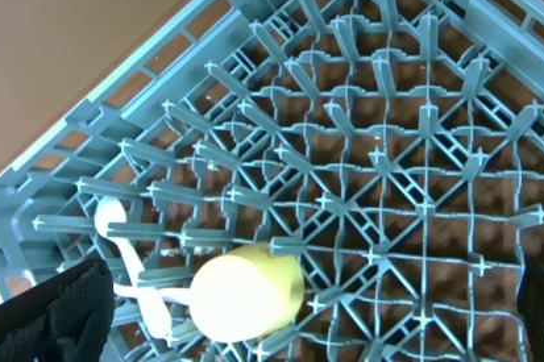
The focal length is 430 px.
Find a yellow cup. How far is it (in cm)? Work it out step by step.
Pixel: (248, 287)
Edges: (234, 248), (257, 336)
Apparent span = √((257 − 234)² + (336 − 248)²) = 91 px
Physical span ≈ 6.1 cm
Distance = focal length × physical span ÷ apparent span = 430 × 6.1 ÷ 91 = 28.8 cm
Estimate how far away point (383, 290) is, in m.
0.369
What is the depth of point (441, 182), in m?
0.381
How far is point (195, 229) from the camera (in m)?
0.406
